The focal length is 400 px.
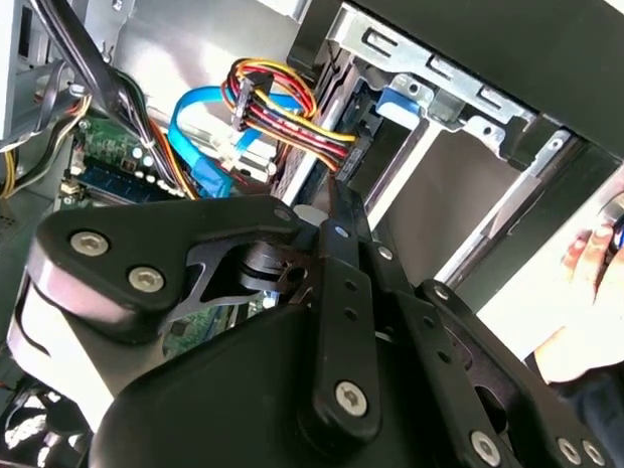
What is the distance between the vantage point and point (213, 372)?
0.067m

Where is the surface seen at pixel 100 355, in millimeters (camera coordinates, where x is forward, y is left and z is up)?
(67, 36, -21)

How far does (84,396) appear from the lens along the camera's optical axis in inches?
2.72

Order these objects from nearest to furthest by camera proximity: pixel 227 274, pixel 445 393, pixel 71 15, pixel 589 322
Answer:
pixel 445 393
pixel 227 274
pixel 71 15
pixel 589 322

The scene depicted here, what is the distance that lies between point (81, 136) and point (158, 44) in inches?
3.64

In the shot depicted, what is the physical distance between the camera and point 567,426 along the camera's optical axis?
89mm

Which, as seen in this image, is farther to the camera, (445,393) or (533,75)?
(533,75)

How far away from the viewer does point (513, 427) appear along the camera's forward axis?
0.093 meters

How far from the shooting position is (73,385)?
71 mm

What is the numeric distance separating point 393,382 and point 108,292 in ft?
0.190

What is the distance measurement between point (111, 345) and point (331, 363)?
39 millimetres

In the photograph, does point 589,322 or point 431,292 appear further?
point 589,322

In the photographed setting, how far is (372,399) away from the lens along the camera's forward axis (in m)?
0.068

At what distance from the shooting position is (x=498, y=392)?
3.94 inches

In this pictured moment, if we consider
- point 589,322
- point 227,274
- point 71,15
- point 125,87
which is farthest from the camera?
point 589,322

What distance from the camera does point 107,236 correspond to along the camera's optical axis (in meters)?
0.077

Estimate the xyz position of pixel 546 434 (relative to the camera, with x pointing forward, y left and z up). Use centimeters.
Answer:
(8.4, -5.0, -4.2)

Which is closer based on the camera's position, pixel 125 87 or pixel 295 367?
pixel 295 367

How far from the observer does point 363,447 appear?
63 mm

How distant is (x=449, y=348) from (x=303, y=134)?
101mm

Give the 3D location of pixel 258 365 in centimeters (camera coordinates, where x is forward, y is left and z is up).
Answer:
(7.3, 1.0, -2.4)

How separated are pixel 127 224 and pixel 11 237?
0.285 metres

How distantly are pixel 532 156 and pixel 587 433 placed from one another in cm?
10.0
